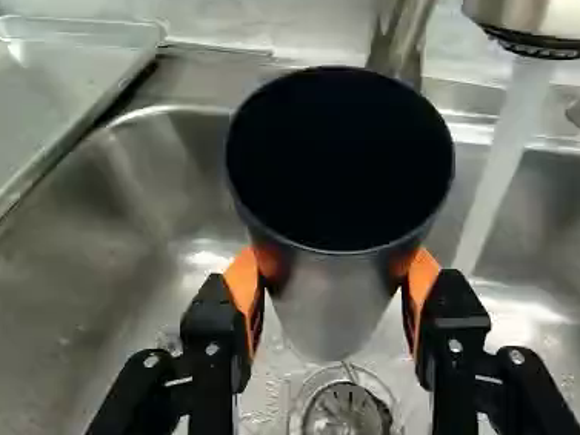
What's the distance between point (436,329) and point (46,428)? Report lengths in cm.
About 37.8 cm
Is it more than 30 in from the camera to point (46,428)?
Nope
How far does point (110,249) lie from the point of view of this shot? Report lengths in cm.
About 39.2 cm
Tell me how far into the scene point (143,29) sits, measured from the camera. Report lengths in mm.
About 409 mm
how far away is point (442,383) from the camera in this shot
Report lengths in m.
About 0.112 m
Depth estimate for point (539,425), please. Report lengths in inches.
About 3.8 in
